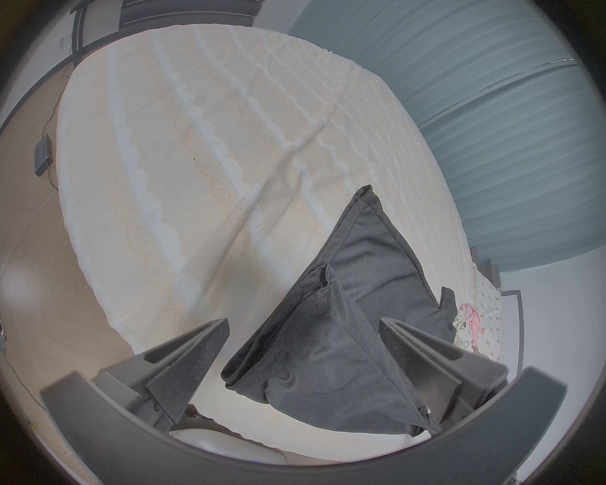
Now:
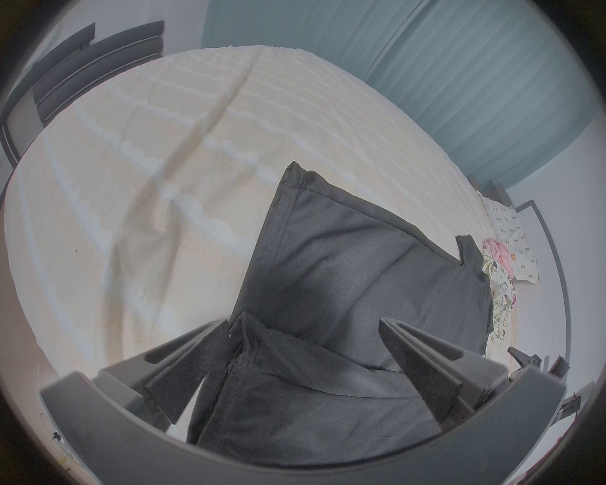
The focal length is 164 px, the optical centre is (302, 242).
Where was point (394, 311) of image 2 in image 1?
[391, 308]
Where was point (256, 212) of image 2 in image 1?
[339, 206]
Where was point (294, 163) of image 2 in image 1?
[370, 186]
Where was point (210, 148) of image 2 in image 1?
[320, 145]
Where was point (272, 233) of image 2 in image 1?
[346, 224]
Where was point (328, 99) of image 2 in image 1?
[392, 140]
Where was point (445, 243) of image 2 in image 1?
[433, 286]
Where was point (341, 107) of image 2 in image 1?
[399, 151]
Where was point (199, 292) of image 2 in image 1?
[296, 239]
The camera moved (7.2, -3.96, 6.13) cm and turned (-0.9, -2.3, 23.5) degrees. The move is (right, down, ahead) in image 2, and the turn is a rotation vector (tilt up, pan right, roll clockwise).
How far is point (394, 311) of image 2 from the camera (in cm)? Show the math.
Same point in image 1: (391, 308)
Lens distortion: too large to triangulate
Depth by eye ≈ 14.7 cm
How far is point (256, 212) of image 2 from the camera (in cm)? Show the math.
Same point in image 1: (339, 206)
Lens distortion: small
Corrected for the turn = (339, 206) rotated by (0.9, 2.3, -23.5) degrees = (328, 190)
Shift in x = 328 − 256 = 72 px
Pixels from centre = 328 − 302 = 26 px
Depth = (focal length × move right − pixels from centre × move ahead) / shift = (164 × 7.2 − 26 × 6.13) / 72 = (1180.8 − 159.38) / 72 = 1021.42 / 72 = 14.2 cm
